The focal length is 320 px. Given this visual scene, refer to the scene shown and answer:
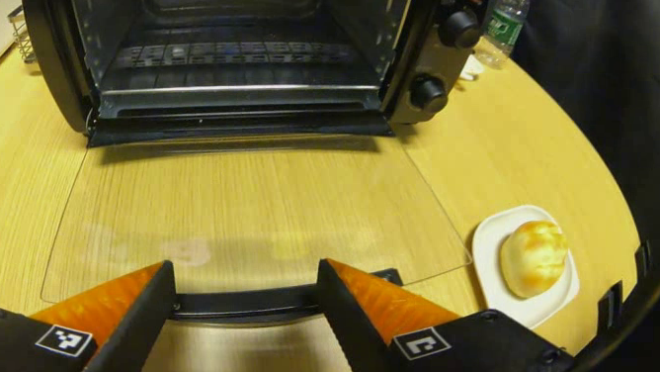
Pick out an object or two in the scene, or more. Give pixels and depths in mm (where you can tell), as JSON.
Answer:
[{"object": "door handle", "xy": [243, 305], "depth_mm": 166}, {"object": "electric oven", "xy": [243, 35]}]

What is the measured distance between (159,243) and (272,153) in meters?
0.124

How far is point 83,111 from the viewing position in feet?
0.606

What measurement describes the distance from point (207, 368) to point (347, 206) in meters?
0.164

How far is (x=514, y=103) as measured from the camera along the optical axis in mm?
414

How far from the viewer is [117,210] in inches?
7.61

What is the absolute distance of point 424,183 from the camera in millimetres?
275

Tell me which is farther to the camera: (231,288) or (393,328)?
(231,288)

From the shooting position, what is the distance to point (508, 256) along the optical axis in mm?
221

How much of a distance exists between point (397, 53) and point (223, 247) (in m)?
0.212

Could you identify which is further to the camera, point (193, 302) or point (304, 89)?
point (304, 89)

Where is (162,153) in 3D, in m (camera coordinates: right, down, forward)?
(-0.138, -0.027, 0.234)

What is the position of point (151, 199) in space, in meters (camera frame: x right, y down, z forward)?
(-0.130, 0.015, 0.207)

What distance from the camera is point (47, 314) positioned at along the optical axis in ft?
0.223

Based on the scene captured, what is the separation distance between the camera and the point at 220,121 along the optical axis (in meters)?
0.232

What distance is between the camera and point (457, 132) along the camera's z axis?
33.3 centimetres

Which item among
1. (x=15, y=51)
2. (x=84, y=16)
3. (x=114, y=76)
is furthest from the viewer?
(x=15, y=51)

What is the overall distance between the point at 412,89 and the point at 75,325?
0.933ft
